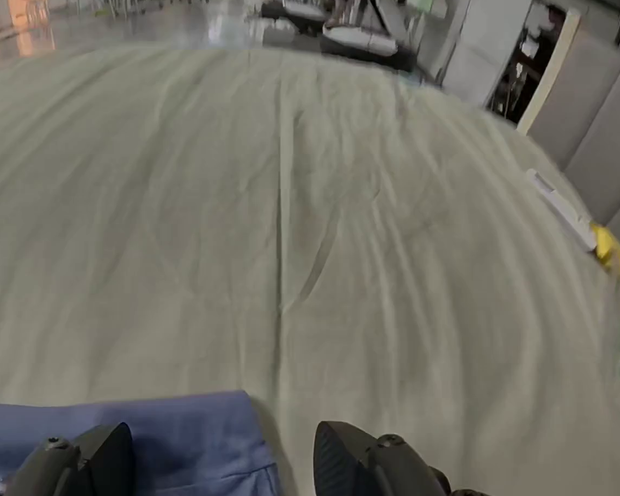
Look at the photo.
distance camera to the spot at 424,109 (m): 0.455
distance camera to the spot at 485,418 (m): 0.147
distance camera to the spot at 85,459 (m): 0.056
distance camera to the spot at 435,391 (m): 0.150
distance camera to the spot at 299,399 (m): 0.128
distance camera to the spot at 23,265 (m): 0.124
